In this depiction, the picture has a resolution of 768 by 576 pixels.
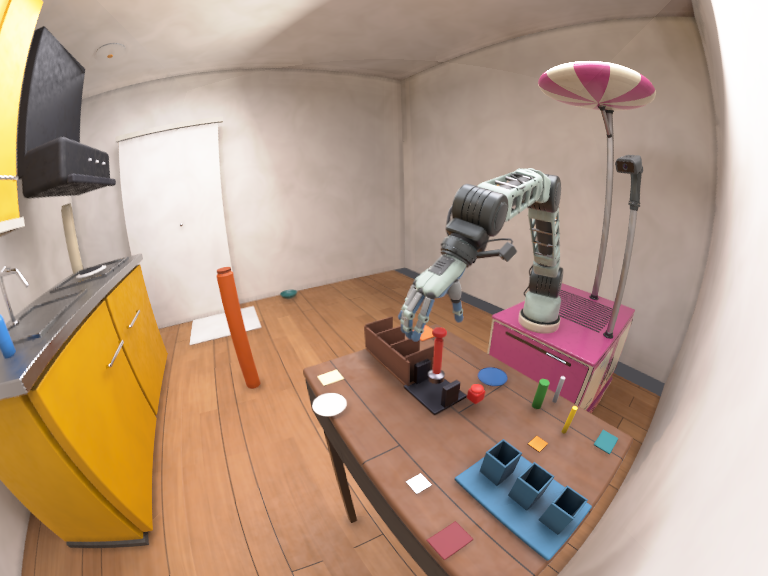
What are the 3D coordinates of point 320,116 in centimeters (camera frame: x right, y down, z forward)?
(-71.3, -192.6, 283.1)

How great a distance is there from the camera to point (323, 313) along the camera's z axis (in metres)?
2.75

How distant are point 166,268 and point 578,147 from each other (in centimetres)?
375.3

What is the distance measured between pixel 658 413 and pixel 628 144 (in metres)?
1.71

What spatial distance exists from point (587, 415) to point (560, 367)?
61.8 cm

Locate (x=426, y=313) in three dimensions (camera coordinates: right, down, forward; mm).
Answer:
(66, 39, 445)

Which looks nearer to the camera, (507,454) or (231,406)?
(507,454)

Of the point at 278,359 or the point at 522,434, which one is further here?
the point at 278,359

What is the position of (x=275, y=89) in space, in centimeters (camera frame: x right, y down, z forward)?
(-116.3, -212.7, 246.8)

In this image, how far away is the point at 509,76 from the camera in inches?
75.88

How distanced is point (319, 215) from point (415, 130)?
1.57 m

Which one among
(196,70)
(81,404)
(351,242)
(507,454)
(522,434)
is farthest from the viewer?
(351,242)

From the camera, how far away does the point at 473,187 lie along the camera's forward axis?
465mm

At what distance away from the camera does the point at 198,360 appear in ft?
6.40

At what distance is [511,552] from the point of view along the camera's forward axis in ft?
0.75

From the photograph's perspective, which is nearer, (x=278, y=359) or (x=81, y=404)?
(x=81, y=404)

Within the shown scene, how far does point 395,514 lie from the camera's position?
328 millimetres

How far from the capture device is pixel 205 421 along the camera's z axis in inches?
53.87

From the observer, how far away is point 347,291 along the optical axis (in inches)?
128.84

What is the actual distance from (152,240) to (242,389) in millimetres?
1784

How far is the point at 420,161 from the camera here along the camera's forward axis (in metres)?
3.27

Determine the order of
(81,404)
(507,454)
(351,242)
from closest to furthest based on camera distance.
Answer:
1. (507,454)
2. (81,404)
3. (351,242)

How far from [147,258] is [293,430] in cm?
224.3
